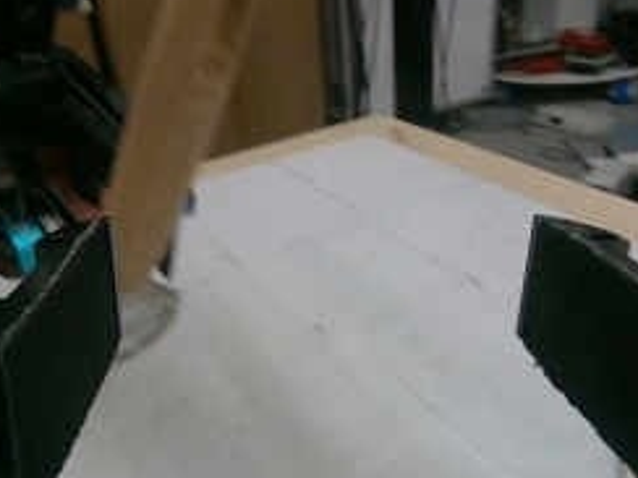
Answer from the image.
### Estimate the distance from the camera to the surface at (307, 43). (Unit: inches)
Close to 79.7 inches.

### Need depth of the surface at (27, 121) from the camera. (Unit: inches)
Around 8.4 inches.

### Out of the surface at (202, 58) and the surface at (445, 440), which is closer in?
It's the surface at (202, 58).

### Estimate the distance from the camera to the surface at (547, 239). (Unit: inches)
4.0 inches from the camera.

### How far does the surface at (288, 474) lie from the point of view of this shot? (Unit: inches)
I'd say 11.1 inches.

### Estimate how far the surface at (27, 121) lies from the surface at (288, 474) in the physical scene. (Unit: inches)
I'd say 8.0 inches.

